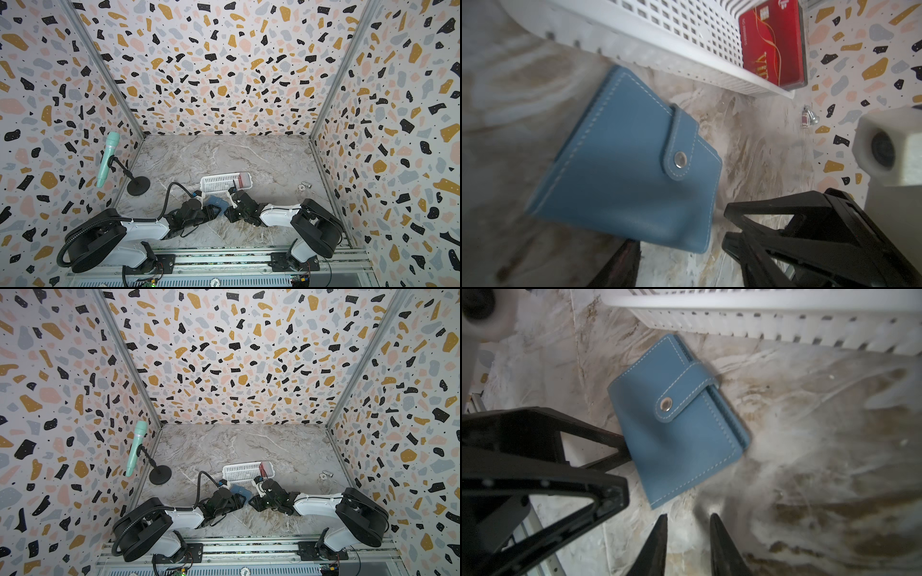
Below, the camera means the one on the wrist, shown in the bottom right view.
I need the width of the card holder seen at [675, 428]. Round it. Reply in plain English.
I'd say 8 cm.
